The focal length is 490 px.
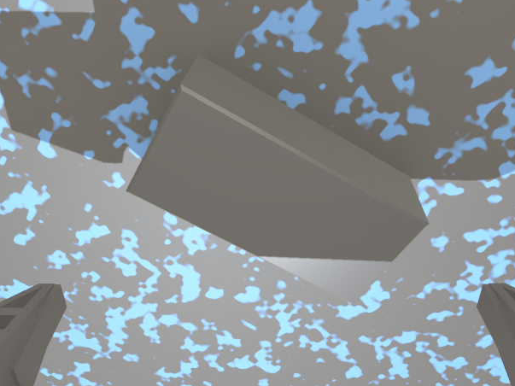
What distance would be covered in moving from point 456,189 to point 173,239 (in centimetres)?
8.0

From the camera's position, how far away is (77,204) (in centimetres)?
14.0

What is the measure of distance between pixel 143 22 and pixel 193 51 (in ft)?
0.043

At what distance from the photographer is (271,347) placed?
165 millimetres

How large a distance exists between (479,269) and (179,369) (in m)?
0.105

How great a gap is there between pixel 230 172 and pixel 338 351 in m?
0.088

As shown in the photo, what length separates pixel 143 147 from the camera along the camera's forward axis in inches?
5.11

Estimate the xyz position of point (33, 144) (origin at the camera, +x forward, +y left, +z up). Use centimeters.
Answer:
(13.1, 6.0, 1.3)

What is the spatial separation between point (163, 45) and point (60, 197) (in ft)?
0.179

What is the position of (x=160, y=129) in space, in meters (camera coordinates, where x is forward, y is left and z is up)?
(0.102, 0.020, 0.013)

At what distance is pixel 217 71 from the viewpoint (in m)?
0.114

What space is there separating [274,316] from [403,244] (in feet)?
0.198

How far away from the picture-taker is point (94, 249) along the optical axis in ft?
0.487

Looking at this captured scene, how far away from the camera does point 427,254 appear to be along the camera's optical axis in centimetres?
14.2

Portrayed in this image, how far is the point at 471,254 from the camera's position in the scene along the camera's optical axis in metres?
0.141

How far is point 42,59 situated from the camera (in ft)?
0.391

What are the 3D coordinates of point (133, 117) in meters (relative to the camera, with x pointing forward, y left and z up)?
(0.126, 0.032, 0.019)

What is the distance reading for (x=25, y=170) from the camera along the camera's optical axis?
0.446 ft
